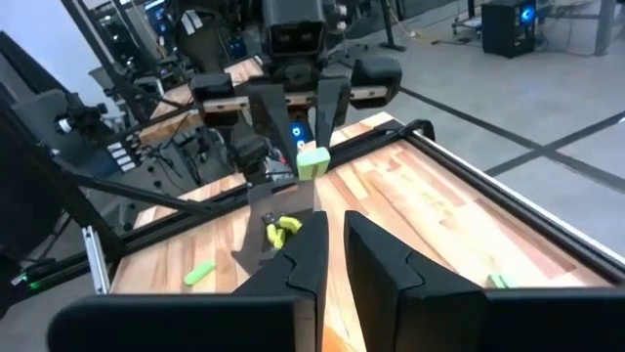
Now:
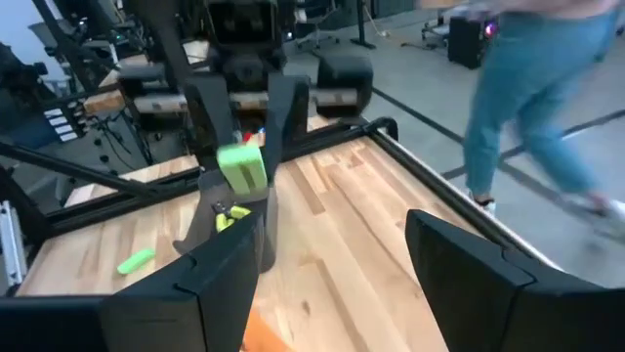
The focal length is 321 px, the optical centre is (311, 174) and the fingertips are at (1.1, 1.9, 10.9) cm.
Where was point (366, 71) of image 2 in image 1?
[396, 70]
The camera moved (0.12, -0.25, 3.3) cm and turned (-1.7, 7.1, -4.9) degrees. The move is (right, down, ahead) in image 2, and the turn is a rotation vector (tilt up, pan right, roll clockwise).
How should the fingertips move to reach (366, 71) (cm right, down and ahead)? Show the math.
Match in image 1: (396, 70)
Lens distortion: small
Without the rotation = (396, 70) rotated by (1.7, -7.1, 4.9) degrees = (364, 68)
Disparity in y = 68 - 71 = -3 px, too small to triangulate
Estimated depth ≈ 23.6 cm
Right of the camera = (x - centre x) × depth / focal length = (366 - 311) × 23.6 / 321 = 4.0 cm
Down from the camera = (y - centre y) × depth / focal length = (71 - 174) × 23.6 / 321 = -7.6 cm
Offset = (right, down, depth) - fingertips = (4.0, -7.6, 23.6) - (1.1, 1.9, 10.9) = (2.9, -9.5, 12.7) cm
Is that point where the fingertips would close? no
